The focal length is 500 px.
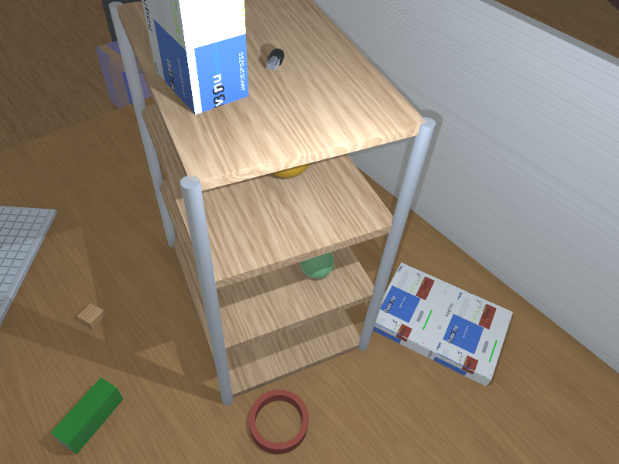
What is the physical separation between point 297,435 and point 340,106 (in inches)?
20.25

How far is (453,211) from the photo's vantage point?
1.04 meters

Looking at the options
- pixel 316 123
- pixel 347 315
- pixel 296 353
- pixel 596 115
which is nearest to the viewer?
pixel 316 123

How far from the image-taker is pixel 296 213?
655 millimetres

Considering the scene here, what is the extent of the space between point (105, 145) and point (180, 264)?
0.45 meters

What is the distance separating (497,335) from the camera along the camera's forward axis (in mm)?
910

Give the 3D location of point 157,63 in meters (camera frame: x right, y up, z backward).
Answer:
(-0.167, 0.185, -0.545)

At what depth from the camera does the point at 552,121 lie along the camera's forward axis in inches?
30.57

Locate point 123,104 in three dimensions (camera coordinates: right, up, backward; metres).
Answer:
(-0.962, 0.658, -2.572)

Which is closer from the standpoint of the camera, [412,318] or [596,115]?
[596,115]

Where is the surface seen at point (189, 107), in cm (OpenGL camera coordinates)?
(-12.6, 13.0, -52.1)

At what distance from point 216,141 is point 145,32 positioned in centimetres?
23.3

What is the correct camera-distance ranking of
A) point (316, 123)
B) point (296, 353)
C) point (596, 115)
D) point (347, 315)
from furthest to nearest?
point (347, 315) → point (296, 353) → point (596, 115) → point (316, 123)

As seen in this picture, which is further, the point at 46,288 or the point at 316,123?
the point at 46,288

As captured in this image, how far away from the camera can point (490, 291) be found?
3.302 ft

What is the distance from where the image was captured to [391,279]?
3.322 ft

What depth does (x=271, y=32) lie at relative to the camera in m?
0.64

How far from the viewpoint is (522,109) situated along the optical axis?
2.649 feet

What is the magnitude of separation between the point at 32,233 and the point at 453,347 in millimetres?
857

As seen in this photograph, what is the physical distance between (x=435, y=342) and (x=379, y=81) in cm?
50.9

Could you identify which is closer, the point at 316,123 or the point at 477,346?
the point at 316,123

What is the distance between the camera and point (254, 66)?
0.58m

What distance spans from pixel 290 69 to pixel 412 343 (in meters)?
0.54
